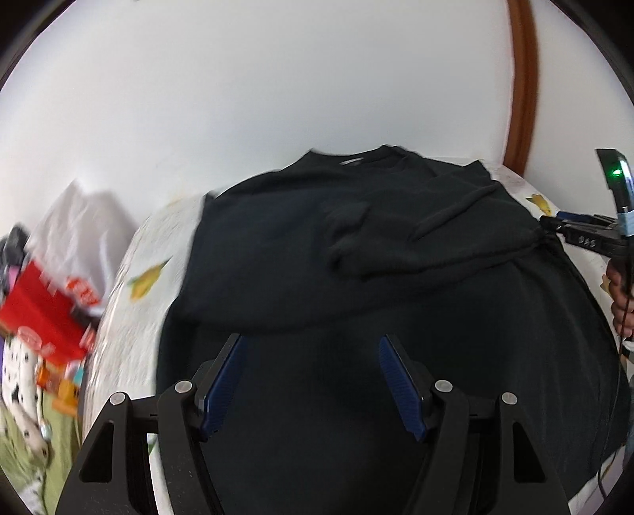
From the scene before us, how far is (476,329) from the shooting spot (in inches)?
7.34

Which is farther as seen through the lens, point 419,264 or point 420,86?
point 420,86

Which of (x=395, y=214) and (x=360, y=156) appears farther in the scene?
(x=360, y=156)

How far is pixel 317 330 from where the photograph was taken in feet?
0.698

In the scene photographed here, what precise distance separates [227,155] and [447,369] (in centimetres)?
46.0

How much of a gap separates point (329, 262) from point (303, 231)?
6.1cm

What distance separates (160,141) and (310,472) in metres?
0.522

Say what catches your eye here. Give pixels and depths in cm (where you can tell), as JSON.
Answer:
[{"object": "spotted cloth", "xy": [20, 376]}, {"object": "black long-sleeved sweater", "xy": [301, 246], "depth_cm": 28.2}]

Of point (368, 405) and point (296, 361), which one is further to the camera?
point (296, 361)

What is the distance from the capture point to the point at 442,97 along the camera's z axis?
1.112 feet

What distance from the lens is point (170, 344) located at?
19.3 centimetres

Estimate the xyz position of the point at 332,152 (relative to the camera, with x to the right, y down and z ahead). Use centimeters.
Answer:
(4.0, -23.4, 42.2)

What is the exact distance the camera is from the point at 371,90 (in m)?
0.334

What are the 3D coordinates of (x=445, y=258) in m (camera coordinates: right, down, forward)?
(0.154, -0.019, 0.248)

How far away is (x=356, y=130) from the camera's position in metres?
0.392

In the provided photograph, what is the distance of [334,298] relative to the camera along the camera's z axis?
232 millimetres

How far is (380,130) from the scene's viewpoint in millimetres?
395

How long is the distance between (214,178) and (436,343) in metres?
0.452
